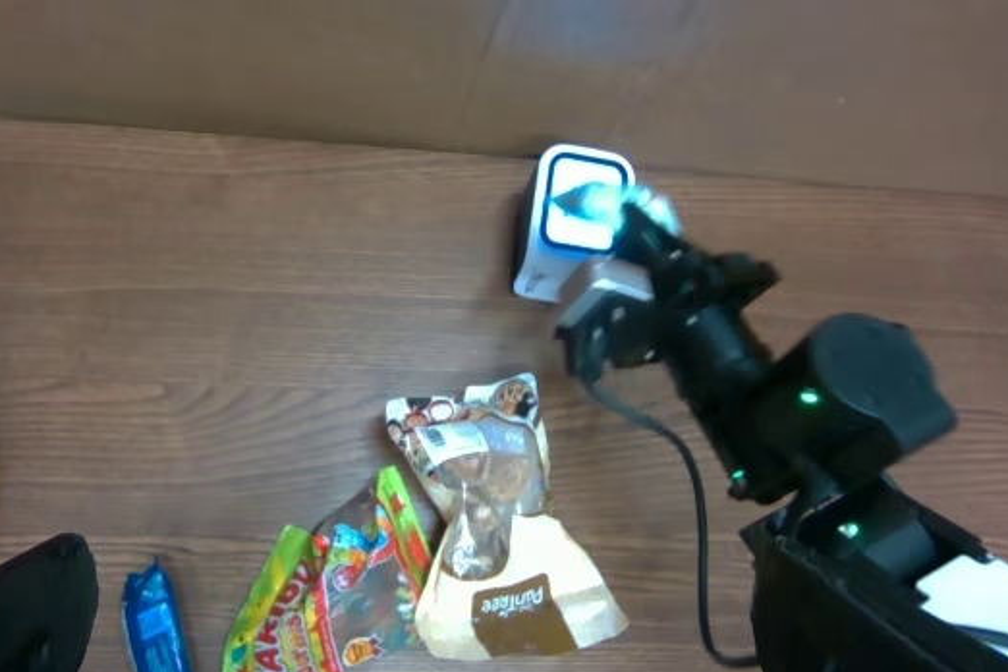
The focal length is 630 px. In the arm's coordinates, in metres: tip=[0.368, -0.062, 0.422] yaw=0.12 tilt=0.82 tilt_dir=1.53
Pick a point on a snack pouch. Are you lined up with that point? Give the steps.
Snack pouch: pixel (327, 615)
Spot straight below the gripper: (327, 573)
Error right in the image ≈ 0.002 m
Error up in the image ≈ -0.028 m
Image right, in the arm's axes = (cos(yaw), sin(yaw)) = (cos(0.12), sin(0.12)) = (0.993, 0.120)
Image up, in the arm's axes = (-sin(yaw), cos(yaw)) = (-0.120, 0.993)
Move = error right × image right + error up × image up = 0.002 × (0.993, 0.120) + (-0.028) × (-0.120, 0.993) = (0.005, -0.028) m
Target = tip + move = (0.368, -0.062) + (0.005, -0.028) = (0.373, -0.090) m
Distance to move = √(0.005² + (-0.028)²) = 0.028 m
Lined up (within 0.02 m)? 0.028 ≥ 0.02, so no
